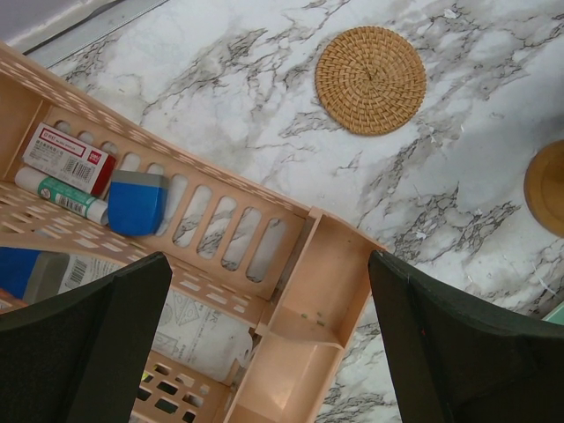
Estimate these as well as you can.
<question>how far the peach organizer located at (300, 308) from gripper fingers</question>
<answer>~16.4 centimeters</answer>
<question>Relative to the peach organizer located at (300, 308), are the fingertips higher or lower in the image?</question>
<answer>higher</answer>
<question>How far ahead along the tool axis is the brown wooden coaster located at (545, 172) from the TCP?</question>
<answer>~13.8 centimeters</answer>
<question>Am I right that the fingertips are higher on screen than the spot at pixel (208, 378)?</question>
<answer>yes</answer>
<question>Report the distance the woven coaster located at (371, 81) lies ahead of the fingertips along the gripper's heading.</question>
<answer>~20.6 centimeters</answer>
